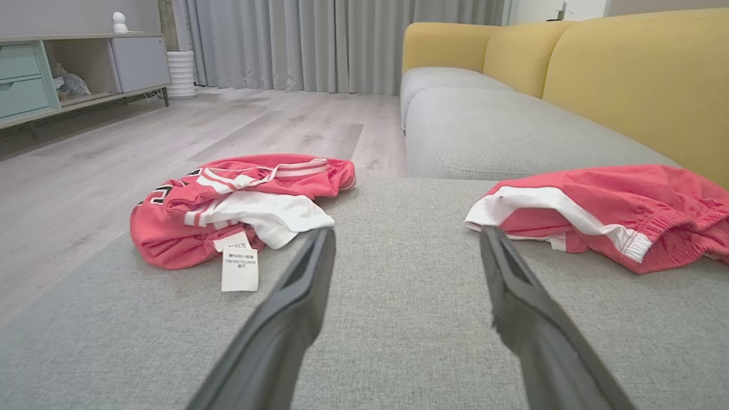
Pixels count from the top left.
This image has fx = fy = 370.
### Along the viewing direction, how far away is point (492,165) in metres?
0.67

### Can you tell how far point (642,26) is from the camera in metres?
0.95

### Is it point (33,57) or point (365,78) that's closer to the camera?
point (33,57)

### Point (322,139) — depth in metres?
2.11

